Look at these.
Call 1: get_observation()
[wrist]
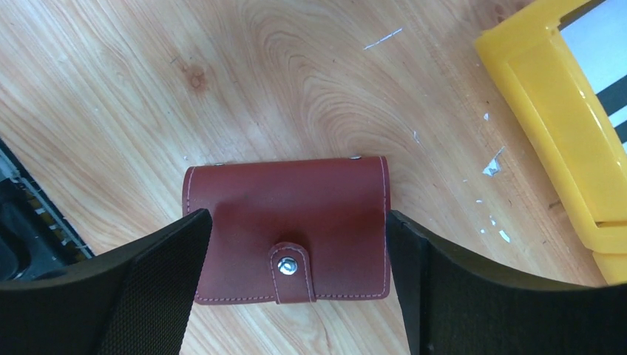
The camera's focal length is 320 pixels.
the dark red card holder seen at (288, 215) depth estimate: 16.0 centimetres
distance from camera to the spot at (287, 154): 18.0 centimetres
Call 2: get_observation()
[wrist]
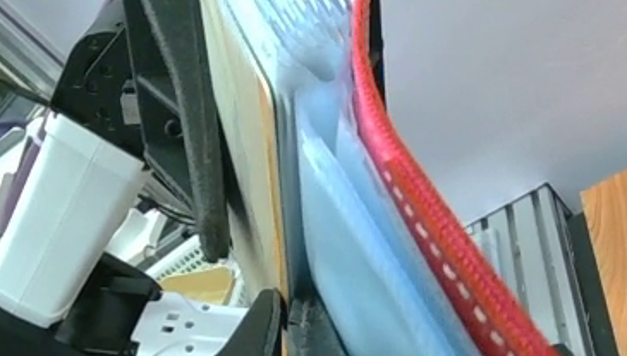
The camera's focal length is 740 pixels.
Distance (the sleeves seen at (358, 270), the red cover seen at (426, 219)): 1.4 centimetres
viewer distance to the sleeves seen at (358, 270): 10.9 centimetres
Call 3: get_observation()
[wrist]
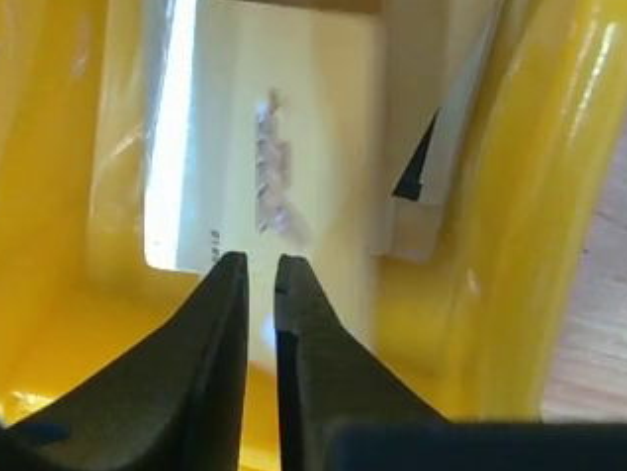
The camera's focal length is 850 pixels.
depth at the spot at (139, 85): 20.4 centimetres
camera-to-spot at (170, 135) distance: 19.9 centimetres
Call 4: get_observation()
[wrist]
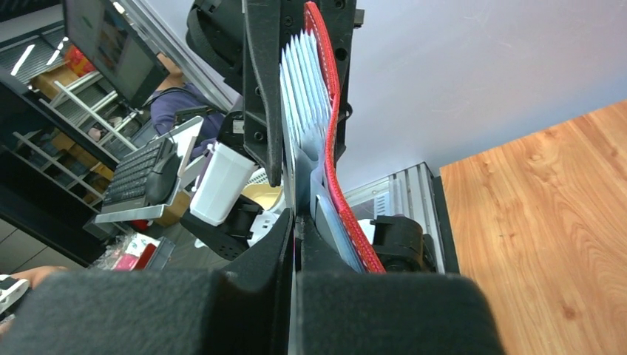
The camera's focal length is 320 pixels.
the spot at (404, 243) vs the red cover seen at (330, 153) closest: The red cover seen at (330, 153)
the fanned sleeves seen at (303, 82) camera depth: 16.6 centimetres
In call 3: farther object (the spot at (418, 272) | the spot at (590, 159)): The spot at (418, 272)
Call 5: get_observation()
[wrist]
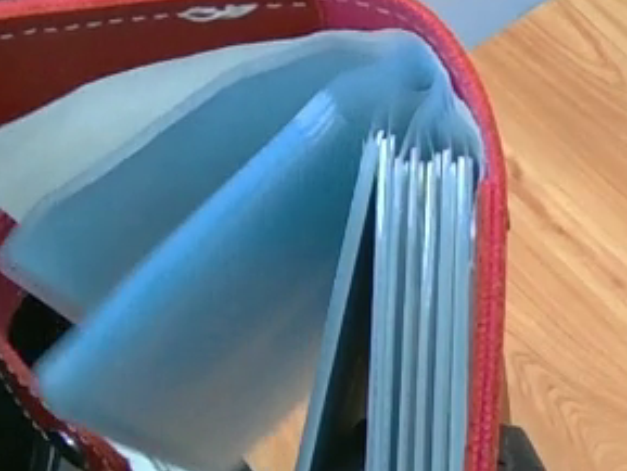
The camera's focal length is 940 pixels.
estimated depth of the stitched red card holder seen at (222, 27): 13.2 centimetres
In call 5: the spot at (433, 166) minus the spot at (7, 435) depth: -6.9 centimetres
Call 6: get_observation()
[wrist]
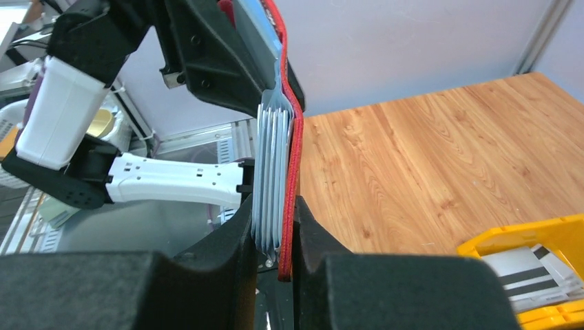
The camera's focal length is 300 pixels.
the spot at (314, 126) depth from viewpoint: 73.4 centimetres
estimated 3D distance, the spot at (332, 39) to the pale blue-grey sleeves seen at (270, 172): 61.4 centimetres
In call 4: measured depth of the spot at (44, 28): 377.8 centimetres
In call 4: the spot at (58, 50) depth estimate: 386.8 centimetres
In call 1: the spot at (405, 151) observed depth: 17.8 centimetres
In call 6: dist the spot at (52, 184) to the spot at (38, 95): 14.4 centimetres
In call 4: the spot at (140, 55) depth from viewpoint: 52.0 centimetres
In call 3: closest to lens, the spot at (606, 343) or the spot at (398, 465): The spot at (398, 465)
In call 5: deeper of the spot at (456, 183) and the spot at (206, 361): The spot at (206, 361)
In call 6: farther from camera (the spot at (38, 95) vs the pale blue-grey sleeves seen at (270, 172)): The spot at (38, 95)
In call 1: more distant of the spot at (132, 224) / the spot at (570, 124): The spot at (132, 224)
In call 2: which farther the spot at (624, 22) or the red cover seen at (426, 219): The spot at (624, 22)
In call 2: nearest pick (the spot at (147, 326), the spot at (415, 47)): The spot at (147, 326)
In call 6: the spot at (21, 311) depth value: 3.0 centimetres
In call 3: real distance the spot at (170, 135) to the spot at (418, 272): 6.8 centimetres
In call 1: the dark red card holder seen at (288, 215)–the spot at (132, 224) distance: 10.1 centimetres
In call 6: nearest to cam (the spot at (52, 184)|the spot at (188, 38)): The spot at (188, 38)
